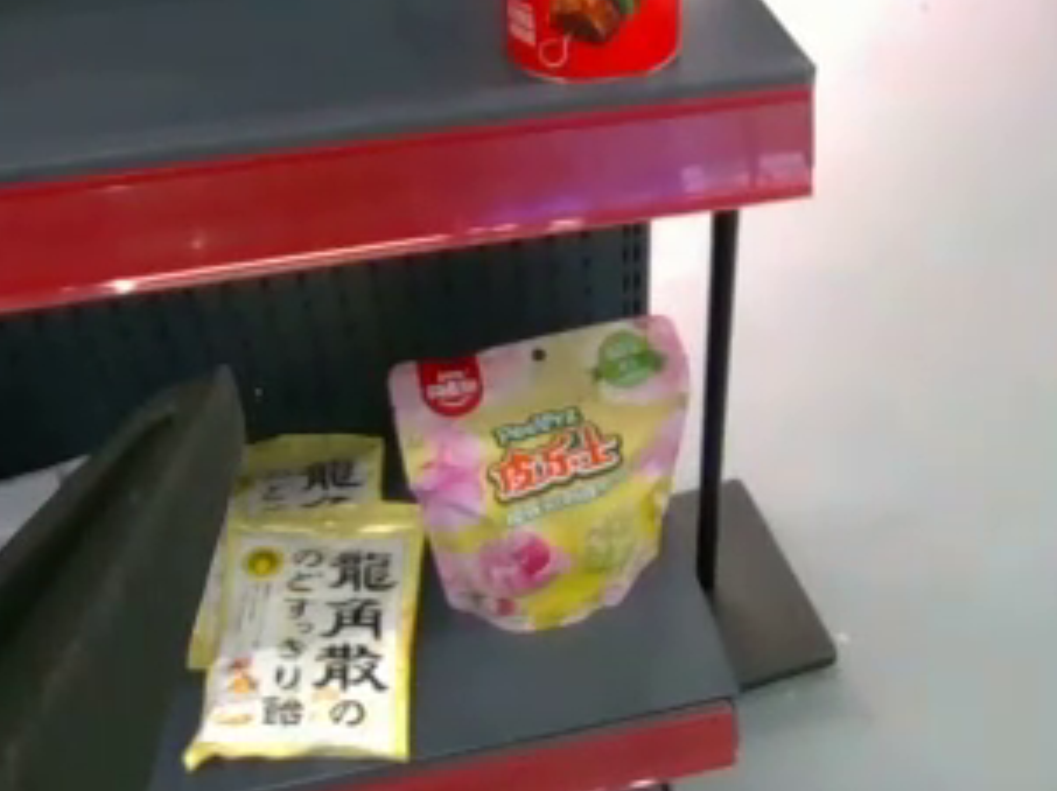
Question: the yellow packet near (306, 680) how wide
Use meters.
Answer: I'd say 0.119m.

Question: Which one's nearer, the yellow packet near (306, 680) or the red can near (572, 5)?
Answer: The red can is the nearer one.

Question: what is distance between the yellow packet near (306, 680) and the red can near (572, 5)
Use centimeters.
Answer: I'd say 46.1cm.

